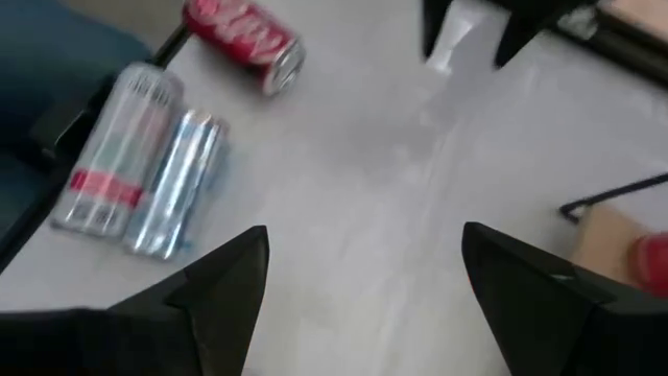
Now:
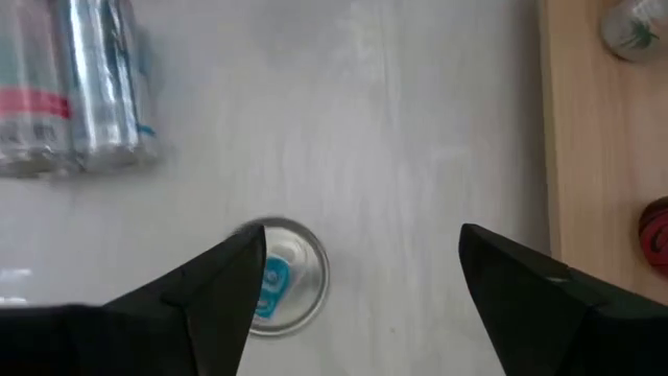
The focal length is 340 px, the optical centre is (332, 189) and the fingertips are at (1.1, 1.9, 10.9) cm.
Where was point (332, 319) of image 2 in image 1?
out of view
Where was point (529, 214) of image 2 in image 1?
out of view
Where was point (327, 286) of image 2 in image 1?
out of view
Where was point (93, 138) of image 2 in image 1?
[140, 241]
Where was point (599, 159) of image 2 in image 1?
out of view
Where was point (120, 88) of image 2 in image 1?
[182, 206]
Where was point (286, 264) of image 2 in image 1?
out of view
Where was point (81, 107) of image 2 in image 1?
[146, 212]
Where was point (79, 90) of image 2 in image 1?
[152, 196]
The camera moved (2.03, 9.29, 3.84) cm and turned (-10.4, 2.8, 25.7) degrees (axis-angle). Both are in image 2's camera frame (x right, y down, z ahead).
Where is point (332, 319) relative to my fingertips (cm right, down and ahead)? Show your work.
In image 1: out of view, so can't triangulate
Depth by eye ≈ 27.0 cm
Right of the camera = (x − centre x) × depth ÷ focal length = (332 − 332) × 27.0 ÷ 340 = 0.0 cm
Down from the camera = (y − centre y) × depth ÷ focal length = (319 − 189) × 27.0 ÷ 340 = 10.3 cm
From the fingertips = (right, down, depth) − fingertips = (0.0, 10.3, 27.0) − (1.1, 1.9, 10.9) = (-1.1, 8.4, 16.1) cm
Would the fingertips close on that exact spot? no
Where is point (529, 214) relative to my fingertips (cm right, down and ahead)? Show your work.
In image 1: out of view, so can't triangulate
Depth by eye ≈ 30.2 cm
Right of the camera ≈ 17.7 cm
Down from the camera ≈ 2.3 cm
From the fingertips = (right, down, depth) − fingertips = (17.7, 2.3, 30.2) − (1.1, 1.9, 10.9) = (16.6, 0.4, 19.3) cm
Would the fingertips close on that exact spot? no
